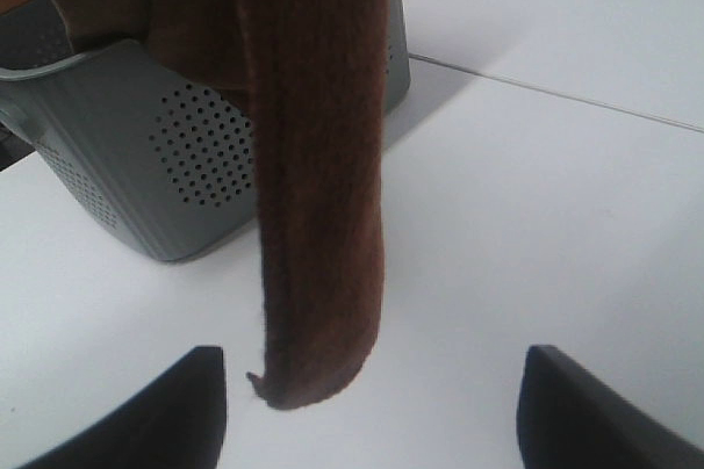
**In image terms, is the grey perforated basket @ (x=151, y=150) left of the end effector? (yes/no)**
yes

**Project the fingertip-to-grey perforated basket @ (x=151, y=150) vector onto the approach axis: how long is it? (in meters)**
I'd say 0.271 metres.

